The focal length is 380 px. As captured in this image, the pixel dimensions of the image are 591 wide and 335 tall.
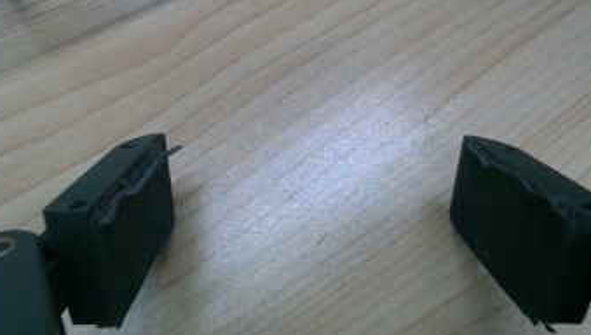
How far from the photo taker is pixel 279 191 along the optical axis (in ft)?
0.35

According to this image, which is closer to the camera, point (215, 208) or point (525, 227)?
point (525, 227)

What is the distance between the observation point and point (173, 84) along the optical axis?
0.395 ft

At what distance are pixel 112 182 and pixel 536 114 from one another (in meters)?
0.12

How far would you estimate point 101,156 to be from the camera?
0.360 feet

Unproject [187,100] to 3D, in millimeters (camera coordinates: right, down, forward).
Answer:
(-34, -21, 118)

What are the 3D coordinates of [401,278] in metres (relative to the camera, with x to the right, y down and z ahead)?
(0.027, 0.029, 0.098)

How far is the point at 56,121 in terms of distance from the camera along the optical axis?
114 millimetres

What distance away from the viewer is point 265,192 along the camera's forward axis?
0.11 meters

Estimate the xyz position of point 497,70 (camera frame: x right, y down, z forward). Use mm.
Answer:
(67, -32, 126)

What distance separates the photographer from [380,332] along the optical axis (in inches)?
3.65

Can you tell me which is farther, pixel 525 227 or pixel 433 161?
pixel 433 161

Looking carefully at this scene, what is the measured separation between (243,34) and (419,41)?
0.06 metres

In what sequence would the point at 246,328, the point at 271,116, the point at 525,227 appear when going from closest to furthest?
the point at 525,227, the point at 246,328, the point at 271,116

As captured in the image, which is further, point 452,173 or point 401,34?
point 401,34

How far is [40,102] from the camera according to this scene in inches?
4.58

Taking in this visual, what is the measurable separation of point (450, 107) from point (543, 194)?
0.06 metres

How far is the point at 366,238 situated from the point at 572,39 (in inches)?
4.14

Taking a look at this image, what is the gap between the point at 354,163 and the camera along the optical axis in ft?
0.36

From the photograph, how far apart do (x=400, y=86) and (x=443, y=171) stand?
0.03 metres

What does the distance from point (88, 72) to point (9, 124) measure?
0.03 m

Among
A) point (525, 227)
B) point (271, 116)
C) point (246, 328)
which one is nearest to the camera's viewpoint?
point (525, 227)

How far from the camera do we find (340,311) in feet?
0.31
